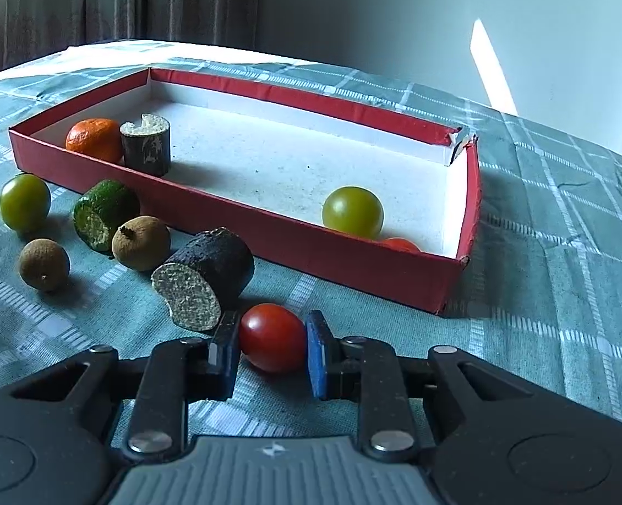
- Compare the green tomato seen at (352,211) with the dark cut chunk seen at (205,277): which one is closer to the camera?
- The dark cut chunk.
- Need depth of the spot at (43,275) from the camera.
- 163 mm.
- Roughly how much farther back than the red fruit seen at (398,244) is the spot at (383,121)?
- 139 mm.
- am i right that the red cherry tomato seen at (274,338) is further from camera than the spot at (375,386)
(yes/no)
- Yes.
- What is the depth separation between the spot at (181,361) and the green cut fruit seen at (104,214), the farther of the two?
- 109 mm.
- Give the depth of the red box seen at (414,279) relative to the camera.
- 192 mm.
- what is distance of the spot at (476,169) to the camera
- 271 mm.
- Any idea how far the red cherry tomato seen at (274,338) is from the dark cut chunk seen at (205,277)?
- 42 mm.
